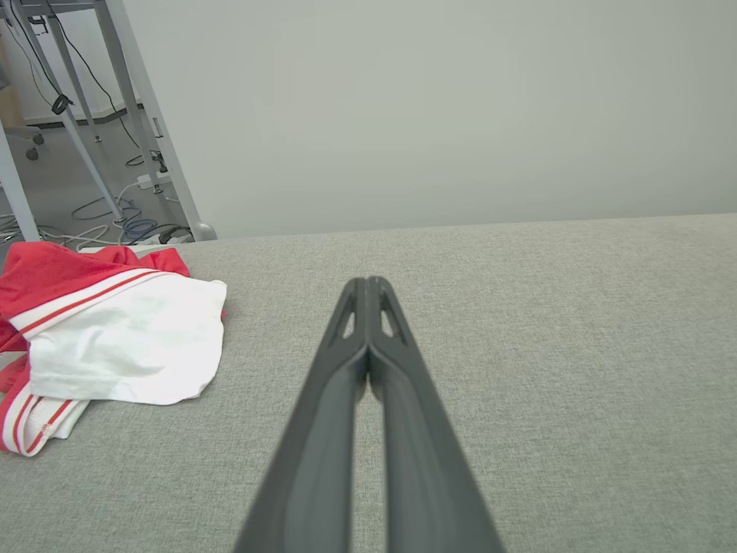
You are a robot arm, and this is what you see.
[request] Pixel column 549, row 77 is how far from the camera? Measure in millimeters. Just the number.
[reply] 535
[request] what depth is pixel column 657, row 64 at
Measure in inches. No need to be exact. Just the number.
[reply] 20
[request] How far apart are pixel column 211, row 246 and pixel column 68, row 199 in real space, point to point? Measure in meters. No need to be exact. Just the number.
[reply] 1.58
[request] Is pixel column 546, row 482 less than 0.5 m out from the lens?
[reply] Yes
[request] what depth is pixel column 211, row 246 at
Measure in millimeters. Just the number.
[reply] 474
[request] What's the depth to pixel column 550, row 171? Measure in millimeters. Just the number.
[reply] 625
